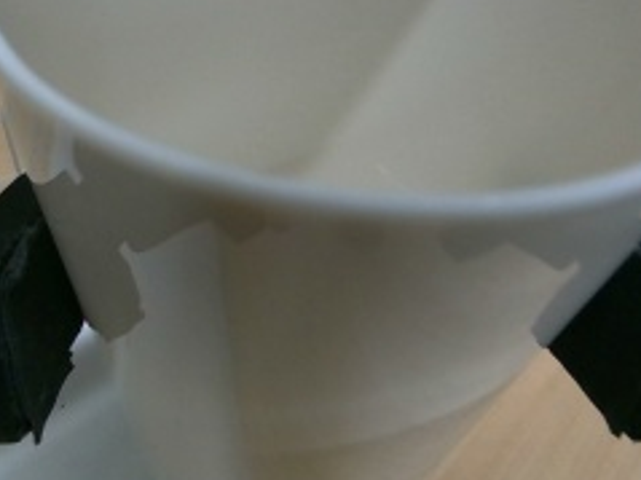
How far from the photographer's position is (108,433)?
0.550 ft

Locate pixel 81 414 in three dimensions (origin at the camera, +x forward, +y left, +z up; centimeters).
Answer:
(16.9, 7.1, -5.2)

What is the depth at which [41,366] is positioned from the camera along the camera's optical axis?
0.077m

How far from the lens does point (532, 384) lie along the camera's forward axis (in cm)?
20.8

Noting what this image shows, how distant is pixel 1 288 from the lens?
2.64 inches

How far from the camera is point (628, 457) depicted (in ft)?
0.635

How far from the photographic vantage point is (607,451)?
19.4cm

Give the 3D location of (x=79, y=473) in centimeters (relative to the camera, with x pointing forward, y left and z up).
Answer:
(15.9, 6.7, -6.5)

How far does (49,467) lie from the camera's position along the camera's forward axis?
0.521ft

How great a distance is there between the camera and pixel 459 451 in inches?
7.34

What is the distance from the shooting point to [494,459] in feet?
0.612
